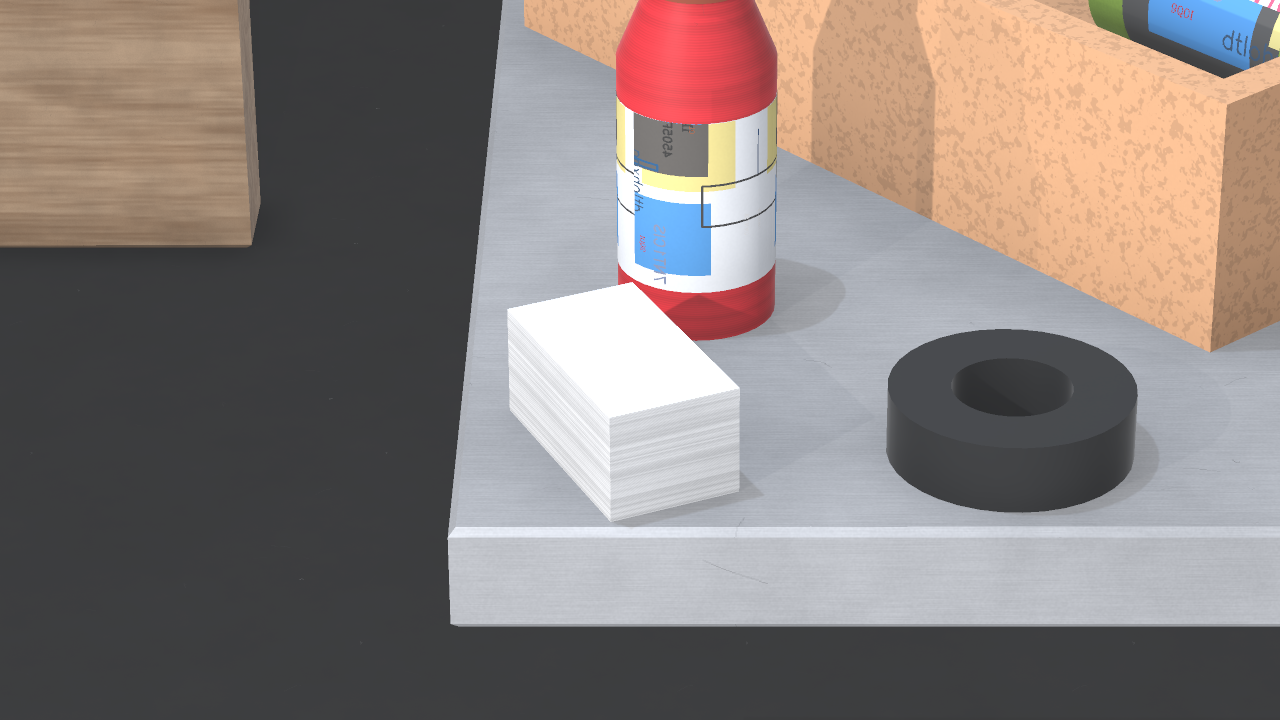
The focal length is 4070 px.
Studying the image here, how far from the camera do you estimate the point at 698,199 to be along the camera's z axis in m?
1.109

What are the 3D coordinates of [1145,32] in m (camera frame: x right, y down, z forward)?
(0.158, -0.102, 1.268)

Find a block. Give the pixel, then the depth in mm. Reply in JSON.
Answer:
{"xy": [624, 401], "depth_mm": 1035}

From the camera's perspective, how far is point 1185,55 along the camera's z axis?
1.259 meters

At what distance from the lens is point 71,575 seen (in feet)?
8.636

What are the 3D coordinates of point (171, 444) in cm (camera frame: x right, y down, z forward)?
(-32.1, 5.8, 278.4)

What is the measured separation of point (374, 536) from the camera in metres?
2.673

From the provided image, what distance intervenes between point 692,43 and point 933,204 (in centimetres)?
13.0

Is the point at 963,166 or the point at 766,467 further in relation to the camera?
the point at 963,166

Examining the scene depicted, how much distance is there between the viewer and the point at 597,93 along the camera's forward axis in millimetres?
1276

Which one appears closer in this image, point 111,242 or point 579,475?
point 579,475

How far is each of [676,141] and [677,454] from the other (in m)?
0.102

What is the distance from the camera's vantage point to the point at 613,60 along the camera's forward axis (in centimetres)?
129.1

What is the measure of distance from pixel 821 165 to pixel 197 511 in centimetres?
152.6

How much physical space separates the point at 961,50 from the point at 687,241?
107mm

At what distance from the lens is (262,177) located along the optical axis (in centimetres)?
315.6

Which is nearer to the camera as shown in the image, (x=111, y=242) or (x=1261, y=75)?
(x=1261, y=75)

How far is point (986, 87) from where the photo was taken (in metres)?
1.158
